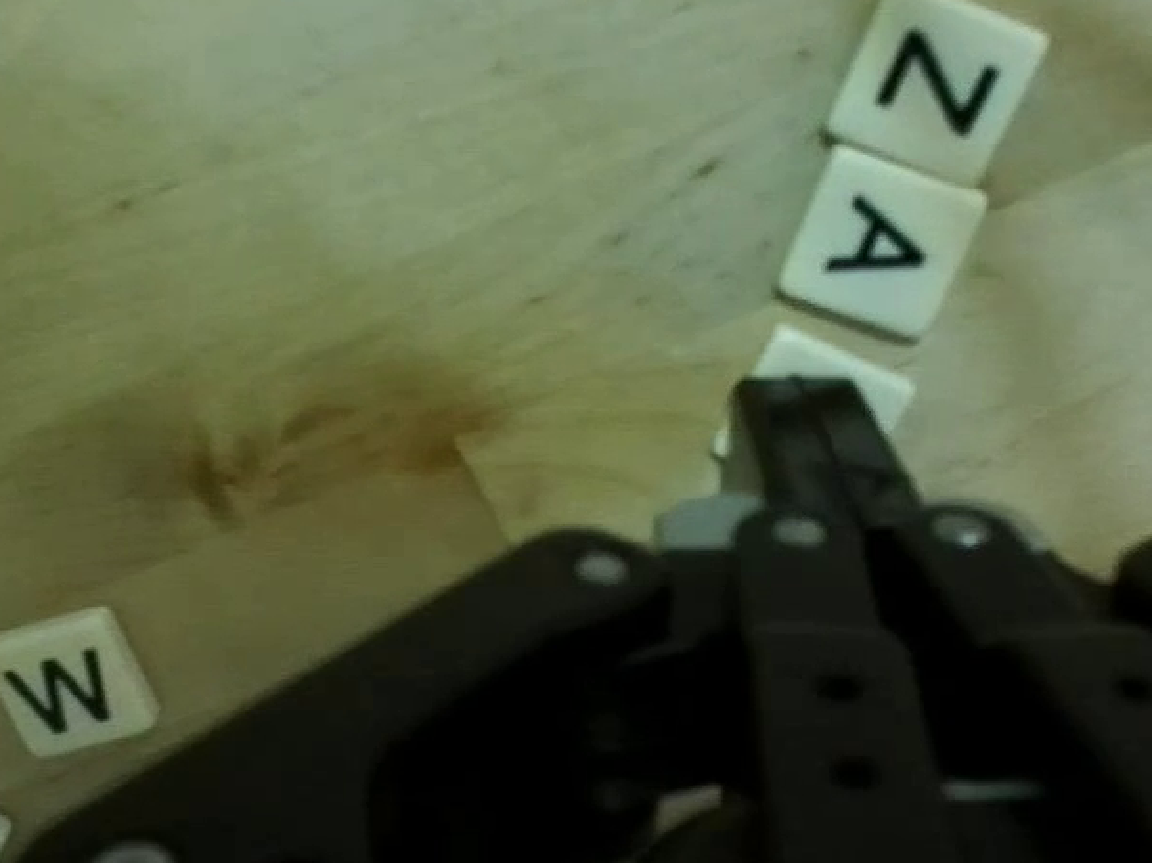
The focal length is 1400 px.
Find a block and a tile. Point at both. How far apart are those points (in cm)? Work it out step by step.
Block: at (886, 228), depth ≈ 16.3 cm
Tile: at (948, 62), depth ≈ 15.6 cm
Offset in the image plane ≈ 1.9 cm
Depth offset = 16.3 − 15.6 = 0.7 cm
Straight-line distance = √(offset in the image plane² + depth offset²) = √(1.9² + 0.7²) = 2.0 cm
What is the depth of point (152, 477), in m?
0.183
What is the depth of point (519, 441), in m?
0.178
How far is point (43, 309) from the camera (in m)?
0.176
